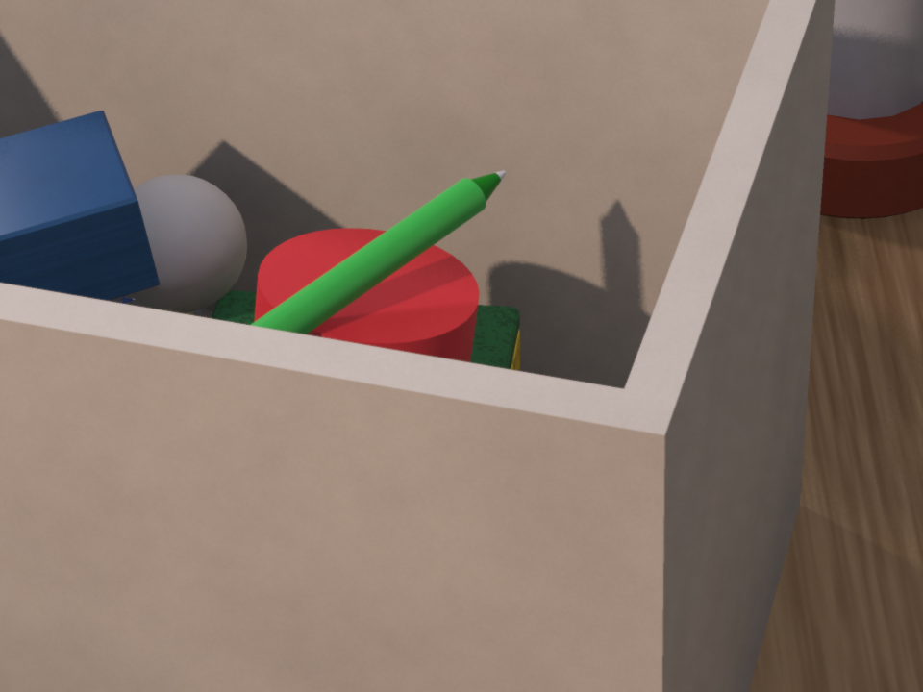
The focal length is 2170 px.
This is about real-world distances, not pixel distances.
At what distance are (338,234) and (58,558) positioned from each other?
0.442 feet

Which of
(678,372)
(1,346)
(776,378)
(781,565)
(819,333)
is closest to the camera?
(678,372)

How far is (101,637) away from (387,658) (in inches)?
3.13

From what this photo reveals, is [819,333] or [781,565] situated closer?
[781,565]

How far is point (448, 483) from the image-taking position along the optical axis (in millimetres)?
471

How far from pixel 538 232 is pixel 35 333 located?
0.737 ft

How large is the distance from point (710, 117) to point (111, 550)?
0.216 metres

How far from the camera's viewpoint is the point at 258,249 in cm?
71.0

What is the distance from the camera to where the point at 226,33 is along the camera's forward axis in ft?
2.146

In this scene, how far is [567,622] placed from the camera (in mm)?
489

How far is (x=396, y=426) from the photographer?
46.4 cm

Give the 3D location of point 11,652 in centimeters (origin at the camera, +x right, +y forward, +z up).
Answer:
(-11.7, 56.6, -8.0)

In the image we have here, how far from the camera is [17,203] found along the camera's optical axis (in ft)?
1.994

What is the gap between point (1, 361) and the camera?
490 millimetres

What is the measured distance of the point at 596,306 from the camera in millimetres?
681

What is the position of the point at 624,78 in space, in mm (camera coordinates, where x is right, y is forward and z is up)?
(47, 620, 76)

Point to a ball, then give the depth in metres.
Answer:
(190, 242), 0.648 metres

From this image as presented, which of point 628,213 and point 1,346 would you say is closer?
point 1,346
